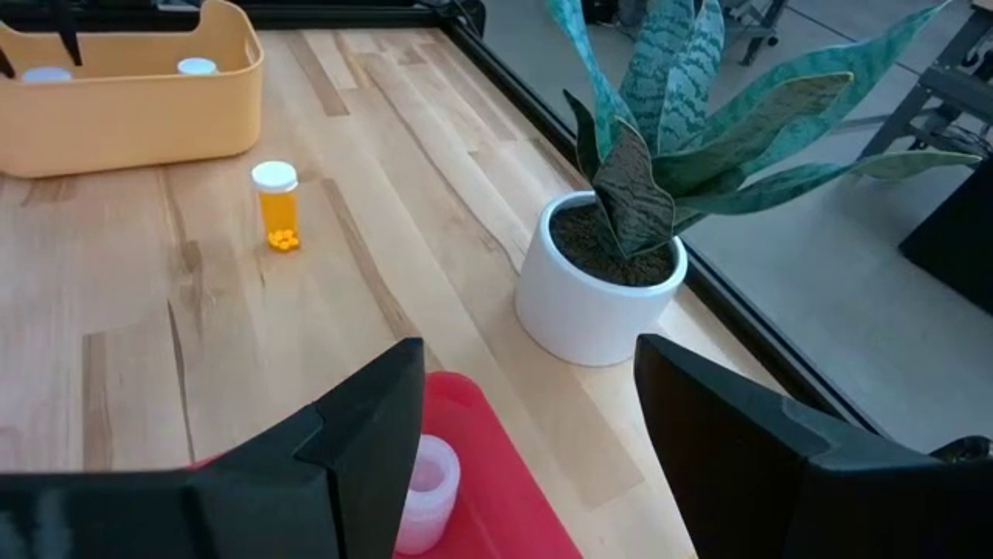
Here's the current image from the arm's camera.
Ignoring sideways offset, the white ribbed cap located at (273, 173) is ahead of the fingertips along the tool axis by 23cm.
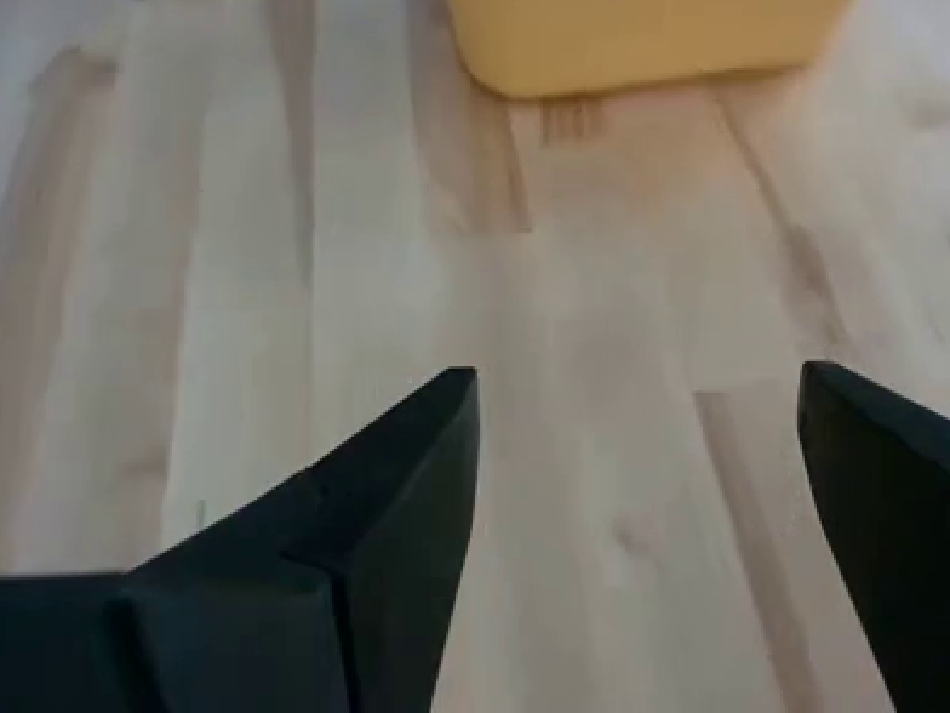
Ignoring sideways offset, the yellow bin located at (718, 6) is ahead of the fingertips along the tool axis by 24cm.
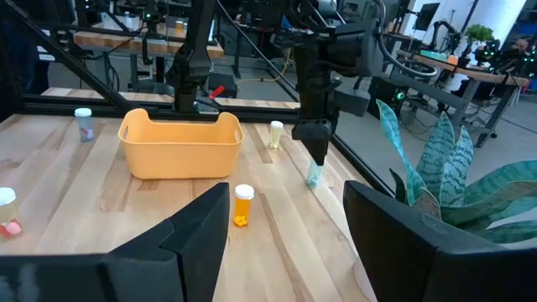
Ignoring sideways offset, the orange bottle located at (243, 189) is ahead of the fingertips along the tool axis by 24cm.
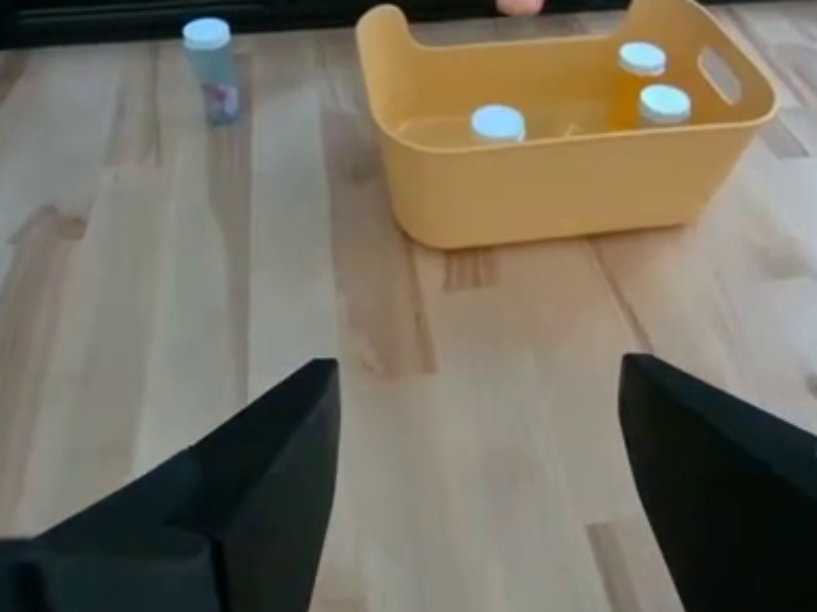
Ignoring sideways offset, the yellow bin located at (591, 181) is ahead of the fingertips along the tool axis by 23cm.
